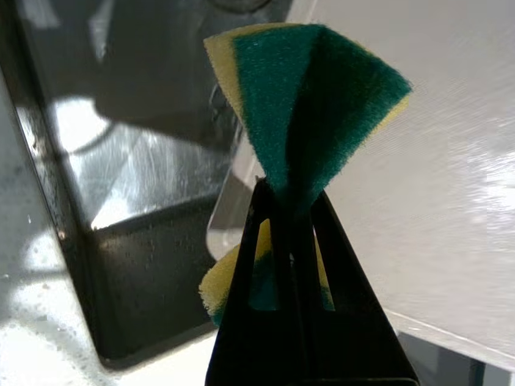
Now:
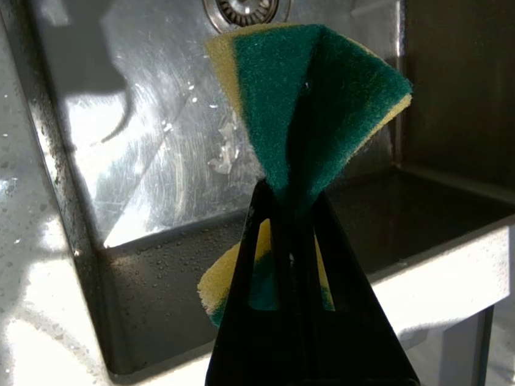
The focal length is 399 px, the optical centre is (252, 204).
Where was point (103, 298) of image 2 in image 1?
[91, 281]
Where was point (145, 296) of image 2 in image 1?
[137, 278]
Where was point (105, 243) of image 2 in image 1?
[93, 225]
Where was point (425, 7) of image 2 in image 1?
out of view
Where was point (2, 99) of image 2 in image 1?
out of view
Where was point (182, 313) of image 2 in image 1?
[178, 293]
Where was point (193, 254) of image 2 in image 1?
[186, 234]
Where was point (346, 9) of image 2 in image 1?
out of view
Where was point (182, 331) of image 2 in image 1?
[178, 312]
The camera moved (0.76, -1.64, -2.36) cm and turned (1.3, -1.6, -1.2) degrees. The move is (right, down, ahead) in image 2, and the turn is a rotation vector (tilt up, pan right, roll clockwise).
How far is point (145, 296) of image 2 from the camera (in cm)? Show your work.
Same point in image 1: (137, 278)
Lens distortion: small
Without the rotation = (137, 278) rotated by (-1.3, 1.6, 1.2) degrees = (147, 284)
Disparity in y = 284 − 296 = -12 px
Pixels from centre = 284 − 204 = 80 px
Depth = (focal length × move down − pixels from centre × move ahead) ÷ disparity = (399 × (-1.64) − 80 × (-2.36)) ÷ (-12) = (-654.36 − (-188.8)) ÷ (-12) = -465.56 ÷ (-12) = 38.8 cm
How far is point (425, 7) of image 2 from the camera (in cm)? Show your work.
Same point in image 1: out of view, so can't triangulate
Depth ≈ 52.7 cm
